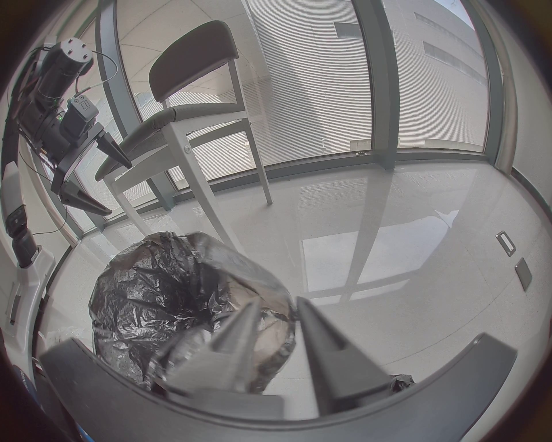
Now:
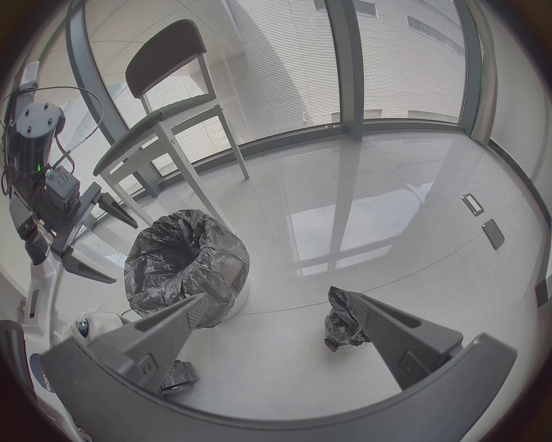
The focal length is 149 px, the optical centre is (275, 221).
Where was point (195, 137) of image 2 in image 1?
[216, 153]
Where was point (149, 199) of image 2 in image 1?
[161, 212]
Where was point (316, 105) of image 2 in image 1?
[346, 129]
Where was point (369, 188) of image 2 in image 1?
[408, 227]
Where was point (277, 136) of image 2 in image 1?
[304, 160]
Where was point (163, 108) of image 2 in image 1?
[179, 107]
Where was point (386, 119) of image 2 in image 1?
[413, 148]
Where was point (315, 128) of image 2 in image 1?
[345, 154]
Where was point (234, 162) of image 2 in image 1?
[257, 184]
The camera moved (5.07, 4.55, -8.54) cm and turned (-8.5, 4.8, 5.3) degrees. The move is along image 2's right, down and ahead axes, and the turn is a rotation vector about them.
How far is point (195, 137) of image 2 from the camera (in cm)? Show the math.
Match in image 1: (216, 153)
Lens distortion: too large to triangulate
Estimated depth: about 84.0 cm
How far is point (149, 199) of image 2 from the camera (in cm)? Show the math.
Match in image 1: (161, 212)
Lens distortion: too large to triangulate
Estimated depth: about 95.6 cm
